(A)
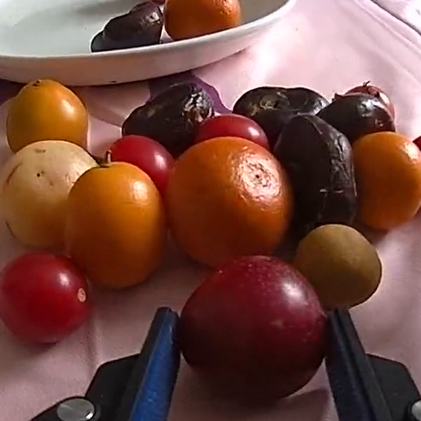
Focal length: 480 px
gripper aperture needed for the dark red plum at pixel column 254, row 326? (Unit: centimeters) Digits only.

3.5

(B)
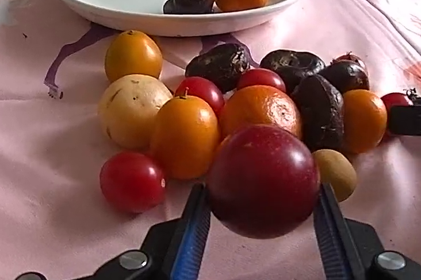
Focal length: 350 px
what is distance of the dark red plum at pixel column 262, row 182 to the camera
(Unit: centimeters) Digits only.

10.1

